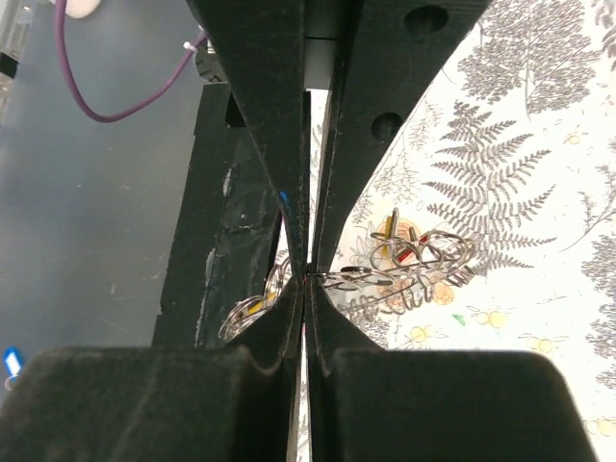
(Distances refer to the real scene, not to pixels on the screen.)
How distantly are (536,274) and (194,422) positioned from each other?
318mm

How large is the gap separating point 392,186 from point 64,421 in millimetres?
331

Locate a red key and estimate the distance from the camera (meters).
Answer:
(424, 239), 0.323 meters

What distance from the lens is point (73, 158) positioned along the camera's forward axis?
19.88 inches

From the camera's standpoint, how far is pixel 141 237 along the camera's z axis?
0.433 meters

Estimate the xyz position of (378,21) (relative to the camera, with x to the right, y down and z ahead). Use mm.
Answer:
(13, -41, 71)

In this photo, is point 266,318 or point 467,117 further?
point 467,117

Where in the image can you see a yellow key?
(389, 242)

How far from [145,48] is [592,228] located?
0.541 m

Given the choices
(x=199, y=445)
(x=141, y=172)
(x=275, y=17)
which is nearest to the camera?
(x=199, y=445)

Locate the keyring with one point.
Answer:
[414,262]

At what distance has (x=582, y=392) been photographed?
26.4 cm

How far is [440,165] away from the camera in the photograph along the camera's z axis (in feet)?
1.086

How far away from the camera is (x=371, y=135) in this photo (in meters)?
0.101

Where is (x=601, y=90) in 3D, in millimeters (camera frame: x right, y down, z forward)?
(234, -115, 299)

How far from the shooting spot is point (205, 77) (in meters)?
0.448

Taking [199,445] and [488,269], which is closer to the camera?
[199,445]

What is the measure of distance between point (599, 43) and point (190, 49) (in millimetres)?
419

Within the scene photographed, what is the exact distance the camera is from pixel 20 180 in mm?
537

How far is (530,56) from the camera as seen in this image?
0.323 meters
